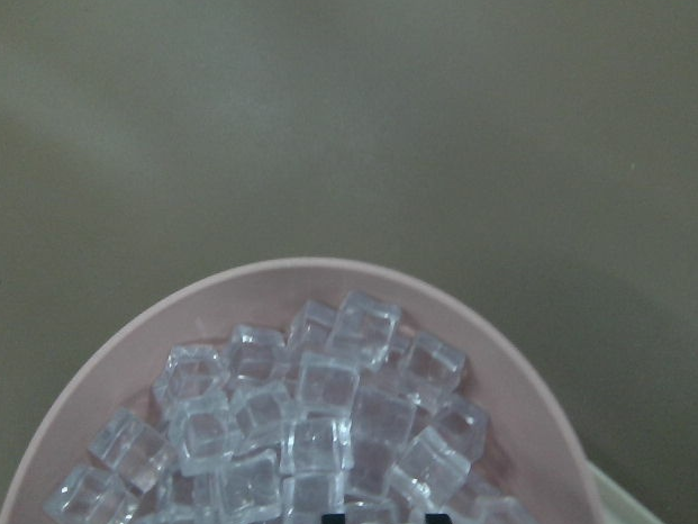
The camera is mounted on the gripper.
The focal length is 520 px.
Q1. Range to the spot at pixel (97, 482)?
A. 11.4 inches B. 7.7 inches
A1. B

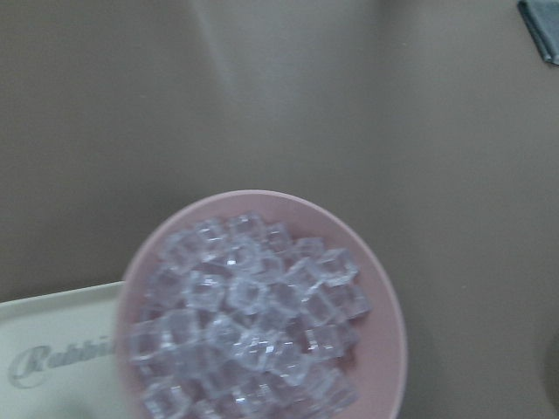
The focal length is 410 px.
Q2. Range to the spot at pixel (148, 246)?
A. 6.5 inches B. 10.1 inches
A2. B

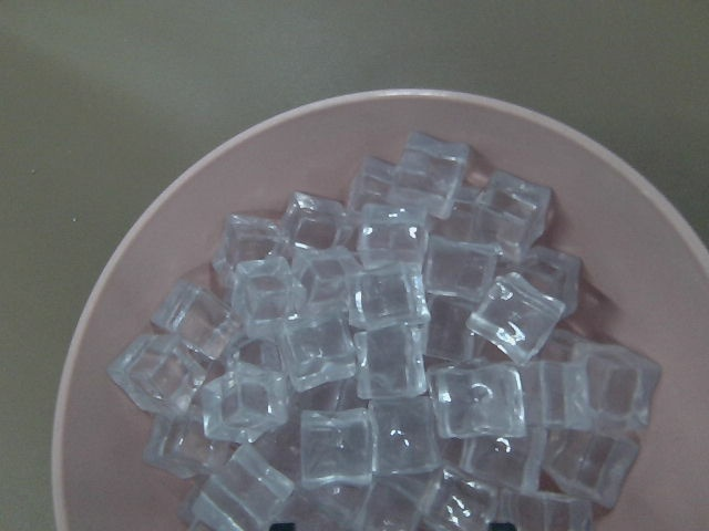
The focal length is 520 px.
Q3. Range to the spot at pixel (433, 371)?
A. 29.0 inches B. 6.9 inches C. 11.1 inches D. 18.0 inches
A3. B

